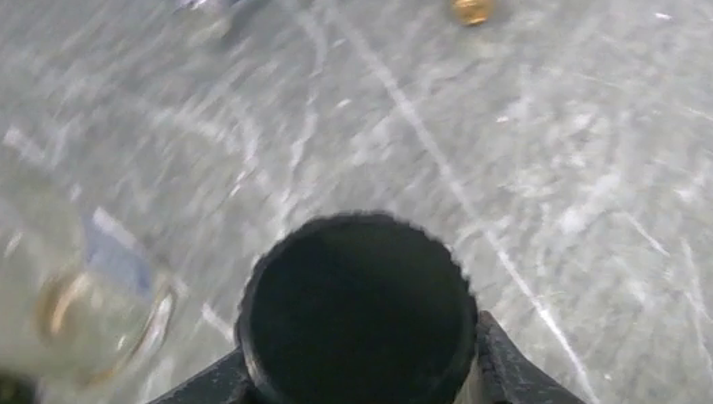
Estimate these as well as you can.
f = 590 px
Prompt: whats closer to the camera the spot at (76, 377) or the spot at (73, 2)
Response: The spot at (76, 377) is closer.

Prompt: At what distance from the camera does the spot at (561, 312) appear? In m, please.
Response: I'd say 0.308m.

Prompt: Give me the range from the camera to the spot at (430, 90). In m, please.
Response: It's roughly 0.398m from the lens.

